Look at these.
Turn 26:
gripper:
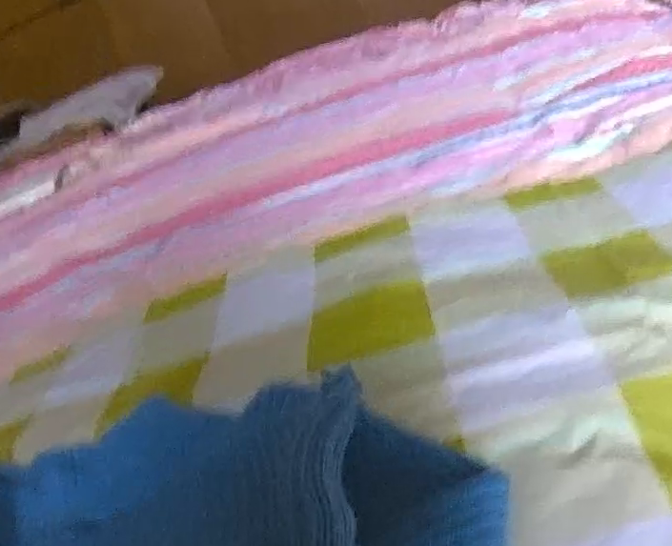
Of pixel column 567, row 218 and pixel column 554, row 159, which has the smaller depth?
Pixel column 567, row 218
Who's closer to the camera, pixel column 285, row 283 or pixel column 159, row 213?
Pixel column 285, row 283
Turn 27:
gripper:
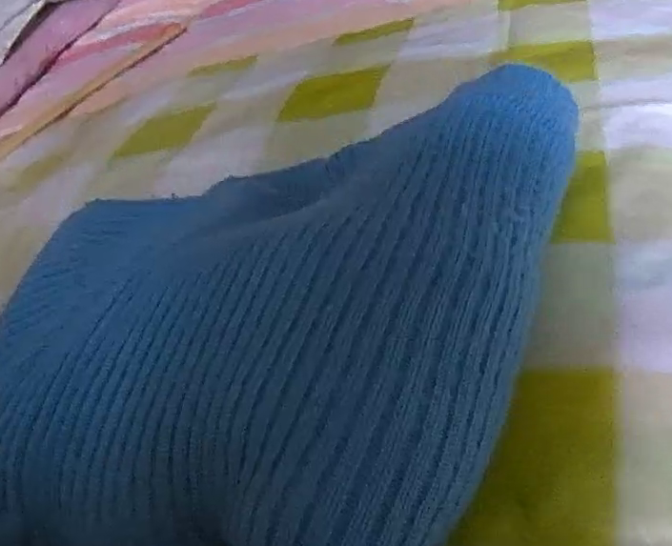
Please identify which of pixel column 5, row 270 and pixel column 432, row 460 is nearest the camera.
Pixel column 432, row 460
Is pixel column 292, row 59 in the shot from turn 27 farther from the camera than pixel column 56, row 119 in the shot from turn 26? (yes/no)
No
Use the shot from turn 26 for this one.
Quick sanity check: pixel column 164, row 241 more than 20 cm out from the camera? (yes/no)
Yes
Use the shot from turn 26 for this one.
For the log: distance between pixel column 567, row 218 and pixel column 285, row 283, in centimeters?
15 cm
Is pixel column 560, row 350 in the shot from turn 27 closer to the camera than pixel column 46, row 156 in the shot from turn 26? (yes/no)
Yes
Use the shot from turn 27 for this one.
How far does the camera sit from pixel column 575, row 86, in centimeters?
31 cm
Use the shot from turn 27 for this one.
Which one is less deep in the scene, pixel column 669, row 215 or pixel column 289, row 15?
Pixel column 669, row 215
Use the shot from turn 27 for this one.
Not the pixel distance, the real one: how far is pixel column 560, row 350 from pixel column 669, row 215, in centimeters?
7 cm
